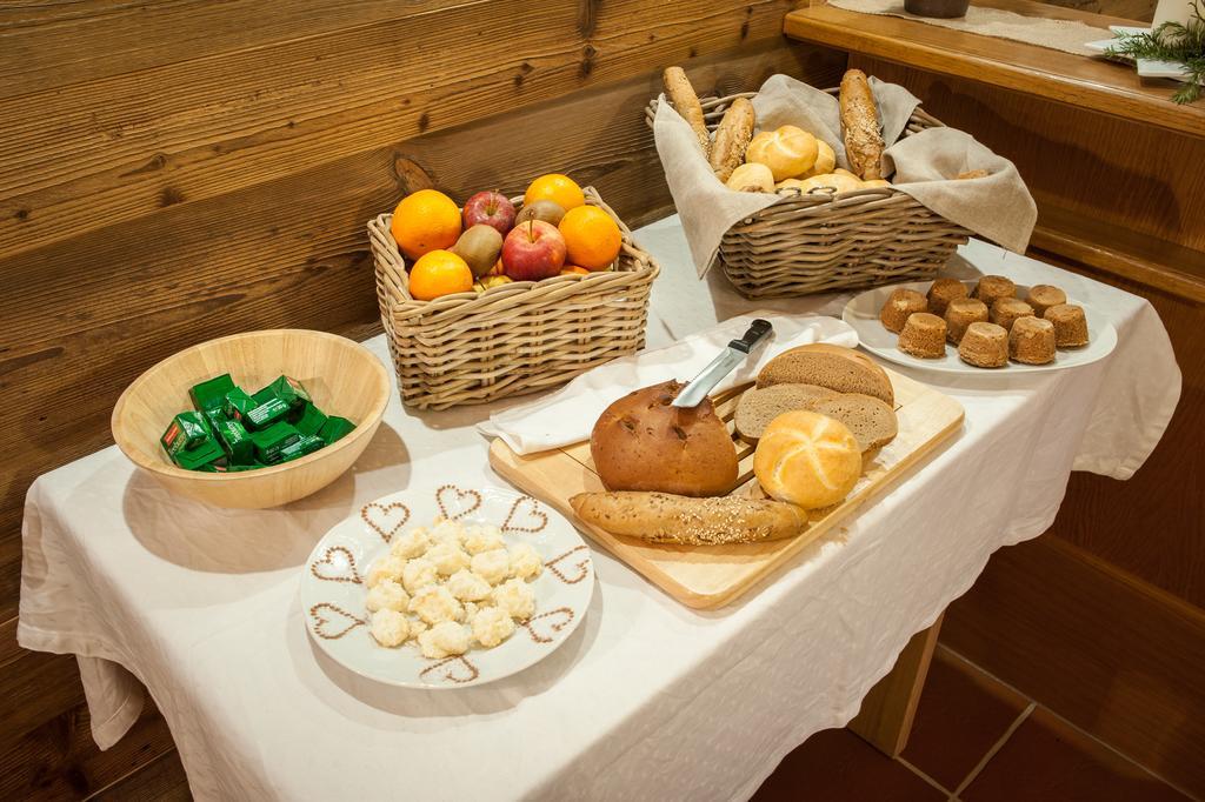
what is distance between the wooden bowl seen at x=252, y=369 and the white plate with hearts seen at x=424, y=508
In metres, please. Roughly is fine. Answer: Going straight from the wooden bowl seen at x=252, y=369 to the white plate with hearts seen at x=424, y=508 covers 0.3 meters.
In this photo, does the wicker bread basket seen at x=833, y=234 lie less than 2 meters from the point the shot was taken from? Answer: Yes.
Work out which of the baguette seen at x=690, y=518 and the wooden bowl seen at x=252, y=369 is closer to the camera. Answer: In the depth comparison of the baguette seen at x=690, y=518 and the wooden bowl seen at x=252, y=369, the closer one is the baguette.
